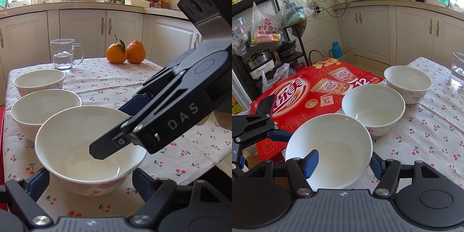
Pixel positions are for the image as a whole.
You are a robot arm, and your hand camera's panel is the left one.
- Which is closer: the spot at pixel column 80, row 38, the spot at pixel column 130, row 67?
- the spot at pixel column 130, row 67
- Estimate the real-world distance between the spot at pixel column 130, row 67 and the spot at pixel column 14, row 34.
- 35.9 inches
- The spot at pixel column 80, row 38 to the spot at pixel column 152, row 197, how far?
- 53.2 inches
- What depth would a depth sensor at the camera report for the spot at pixel column 133, row 3?
- 50.9 inches
- Now determine: the spot at pixel column 14, row 34 or the spot at pixel column 46, row 49, which is farther from the camera?
- the spot at pixel column 46, row 49
- What's the distance from my viewpoint to the spot at pixel column 152, row 197?
- 3.0 inches
